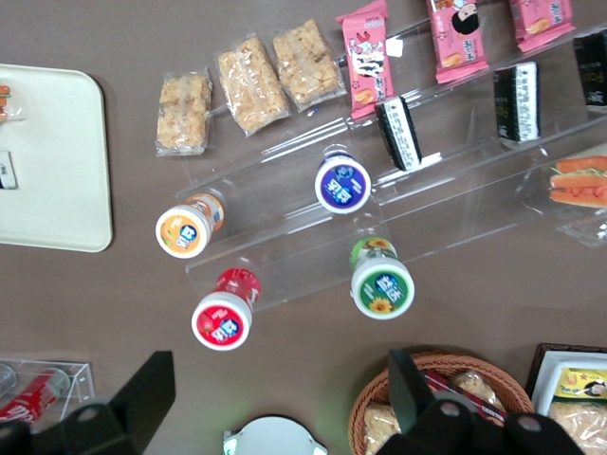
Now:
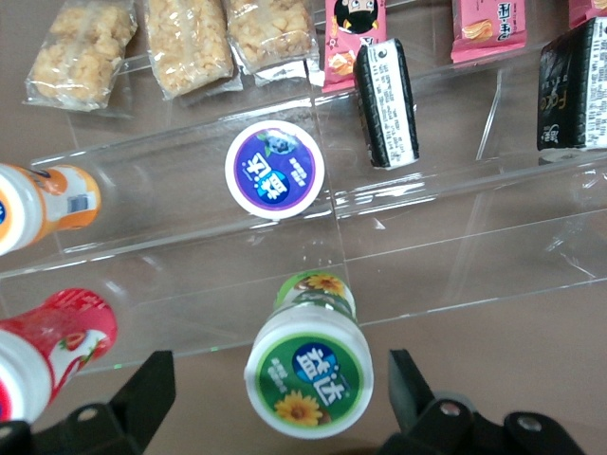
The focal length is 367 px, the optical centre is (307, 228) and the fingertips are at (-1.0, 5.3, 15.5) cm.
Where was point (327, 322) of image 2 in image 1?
[388, 263]
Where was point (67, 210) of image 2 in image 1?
[214, 223]
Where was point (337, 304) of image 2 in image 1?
[388, 254]
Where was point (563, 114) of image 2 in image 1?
[507, 120]
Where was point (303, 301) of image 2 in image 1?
[371, 255]
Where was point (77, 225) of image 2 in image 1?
[216, 229]
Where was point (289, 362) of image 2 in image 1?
[373, 284]
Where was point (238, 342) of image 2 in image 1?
[333, 282]
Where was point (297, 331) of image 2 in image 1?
[374, 270]
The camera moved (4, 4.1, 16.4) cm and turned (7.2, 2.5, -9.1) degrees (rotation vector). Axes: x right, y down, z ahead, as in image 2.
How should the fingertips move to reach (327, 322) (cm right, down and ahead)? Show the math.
In image 1: (388, 263)
Lens distortion: small
With the camera's turn undone = (388, 263) rotated by (-7.2, -2.5, 9.1) degrees = (363, 321)
Parallax in x = 363 − 327 = 36 px
Pixels from centre = 363 − 307 = 56 px
Depth = (focal length × move right − pixels from centre × move ahead) ÷ parallax = (367 × 4 − 56 × 16.4) ÷ 36 = (1468 − 918.4) ÷ 36 = 549.6 ÷ 36 = 15.3 cm
Right of the camera = (x − centre x) × depth ÷ focal length = (327 − 307) × 15.3 ÷ 367 = 0.8 cm
Down from the camera = (y − centre y) × depth ÷ focal length = (322 − 228) × 15.3 ÷ 367 = 3.9 cm
From the fingertips = (right, down, depth) − fingertips = (0.8, 3.9, 15.3) − (-1.0, 5.3, 15.5) = (1.8, -1.4, -0.2) cm
Between the fingers? maybe
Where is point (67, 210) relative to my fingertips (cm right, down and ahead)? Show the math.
In image 1: (214, 223)
Lens distortion: small
With the camera's turn undone = (214, 223) rotated by (-7.2, -2.5, 9.1) degrees = (195, 253)
Parallax in x = 195 − 67 = 128 px
Pixels from centre = 195 − 307 = -112 px
Depth = (focal length × move right − pixels from centre × move ahead) ÷ parallax = (367 × 4 − (-112) × 16.4) ÷ 128 = (1468 − (-1836.8)) ÷ 128 = 3304.8 ÷ 128 = 25.8 cm
Right of the camera ≈ -17.1 cm
Down from the camera ≈ -1.2 cm
From the fingertips = (right, down, depth) − fingertips = (-17.1, -1.2, 25.8) − (-1.0, 5.3, 15.5) = (-16.1, -6.5, 10.3) cm
Between the fingers? no
